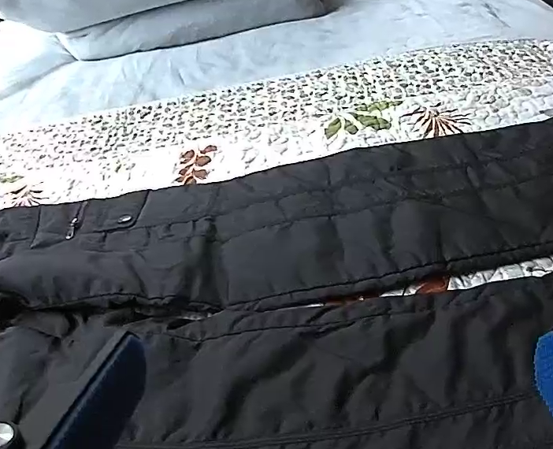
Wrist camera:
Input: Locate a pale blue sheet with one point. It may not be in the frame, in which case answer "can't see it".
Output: [405, 2]
